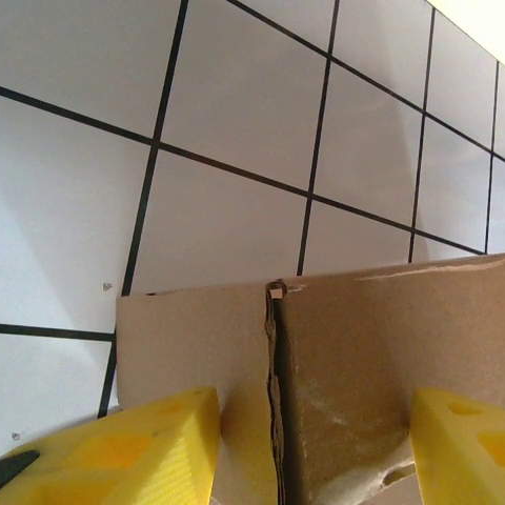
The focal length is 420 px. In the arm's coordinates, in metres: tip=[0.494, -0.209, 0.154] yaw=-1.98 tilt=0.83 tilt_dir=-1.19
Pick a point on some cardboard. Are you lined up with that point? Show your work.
Cardboard: at (394, 358)
Spot straight below the gripper: (313, 406)
Gap right in the image ~ 0.013 m
Gap up in the image ~ 0.011 m
Image right, in the arm's axes = (cos(yaw), sin(yaw)) = (cos(-1.98), sin(-1.98)) = (-0.398, -0.917)
Image up, in the arm's axes = (-sin(yaw), cos(yaw)) = (0.917, -0.398)
Move = gap right * image right + gap up * image up = 0.013 * (-0.398, -0.917) + 0.011 * (0.917, -0.398) = (0.005, -0.016) m
New position = tip + move = (0.494, -0.209) + (0.005, -0.016) = (0.499, -0.225) m
Distance to move = sqrt(0.005**2 + (-0.016)**2) = 0.017 m
Lined up (within 0.02 m)? 0.017 < 0.02, so yes
